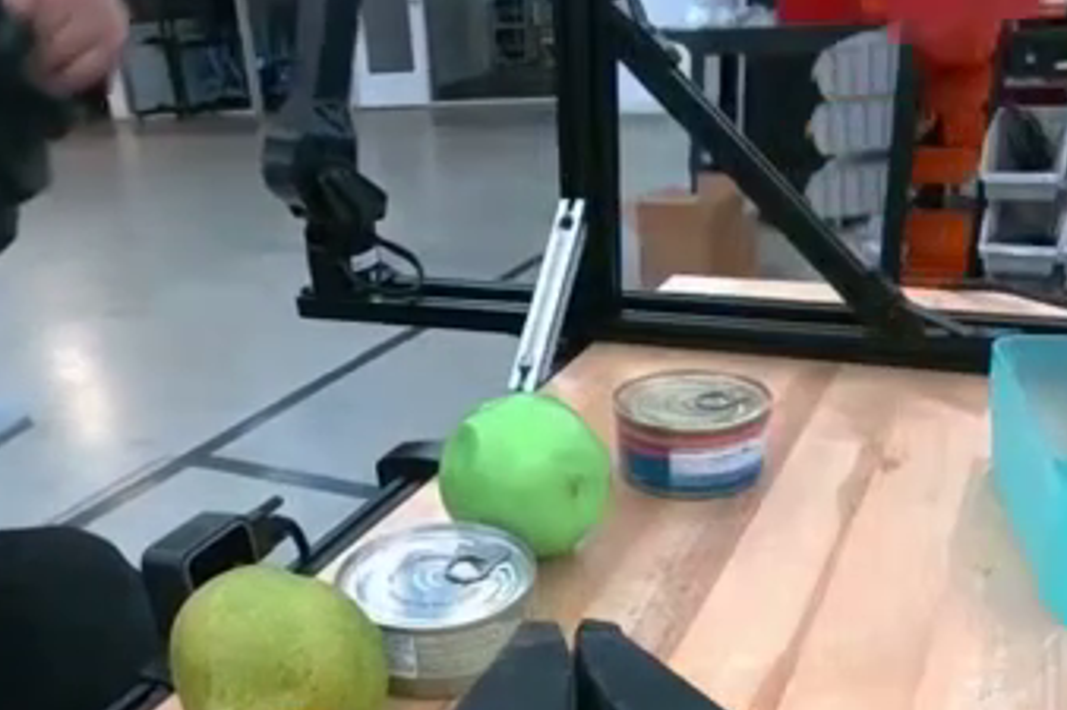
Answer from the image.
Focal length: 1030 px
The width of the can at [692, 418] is 8cm.
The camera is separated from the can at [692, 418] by 54cm.
